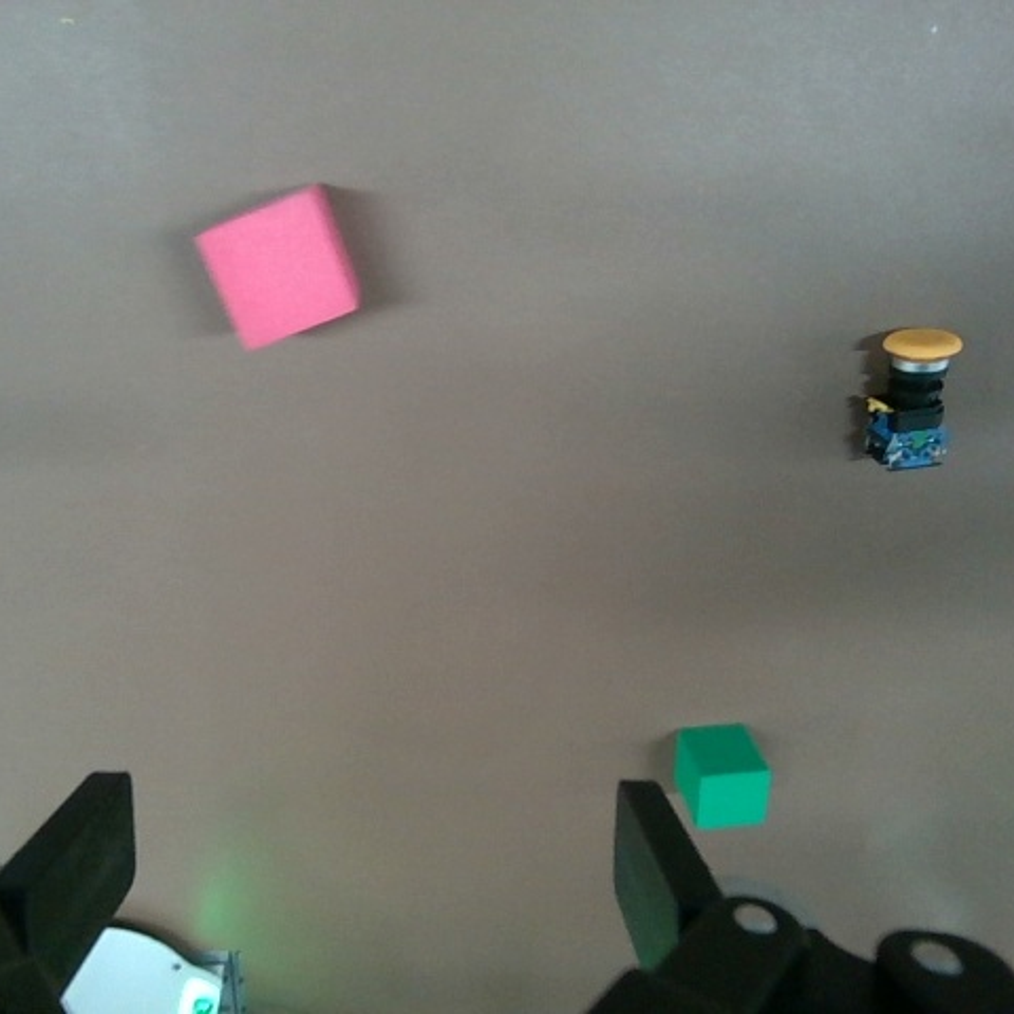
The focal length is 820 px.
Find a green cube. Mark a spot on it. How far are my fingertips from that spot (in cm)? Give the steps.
Where the fingertips would meet: at (375, 825), depth: about 16.4 cm
Green cube: at (723, 776), depth: about 55.6 cm
Forward = object depth - fingertip depth = 55.6 - 16.4 = 39.2 cm
Right of the fingertips: about 21.3 cm
Down from the fingertips: about 11.5 cm
Straight-line distance = sqrt(forward^2 + right^2 + down^2) = sqrt(39.2^2 + 21.3^2 + 11.5^2) = 46.1 cm
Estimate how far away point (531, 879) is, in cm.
66.2
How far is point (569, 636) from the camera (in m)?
0.562
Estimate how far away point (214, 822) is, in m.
0.621
